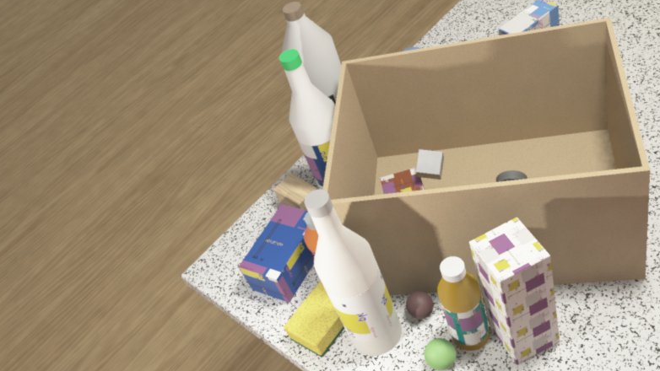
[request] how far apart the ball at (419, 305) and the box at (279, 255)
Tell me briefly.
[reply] Roughly 0.233 metres.
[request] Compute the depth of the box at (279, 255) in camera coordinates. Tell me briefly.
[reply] Looks like 1.118 metres.
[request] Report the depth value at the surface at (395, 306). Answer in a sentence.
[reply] That's 1.077 metres.
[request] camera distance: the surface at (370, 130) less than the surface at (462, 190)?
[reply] nope
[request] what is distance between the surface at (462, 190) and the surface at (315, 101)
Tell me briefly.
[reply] Looks like 0.304 metres.
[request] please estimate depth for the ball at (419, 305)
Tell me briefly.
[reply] Roughly 1.023 metres from the viewpoint.
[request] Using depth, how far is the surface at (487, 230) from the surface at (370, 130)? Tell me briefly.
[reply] About 0.357 metres apart.
